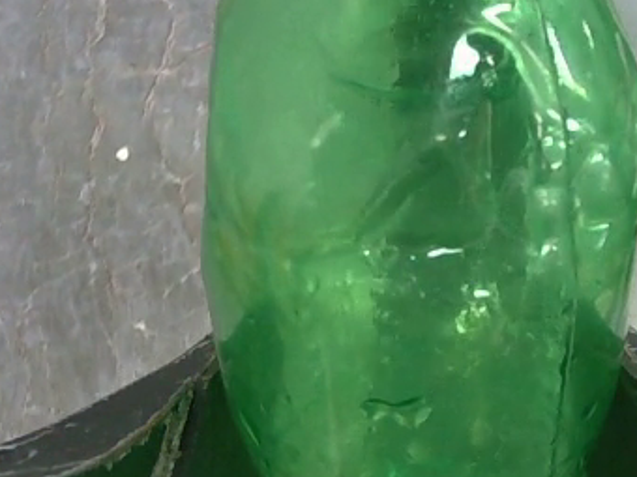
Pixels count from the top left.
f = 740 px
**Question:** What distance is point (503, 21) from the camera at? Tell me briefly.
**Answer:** 7.2 centimeters or so.

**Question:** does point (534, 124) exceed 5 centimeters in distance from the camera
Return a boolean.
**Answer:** True

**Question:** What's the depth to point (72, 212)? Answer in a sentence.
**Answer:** That's 42.2 centimeters.

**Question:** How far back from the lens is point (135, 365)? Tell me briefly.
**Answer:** Close to 40.3 centimeters.

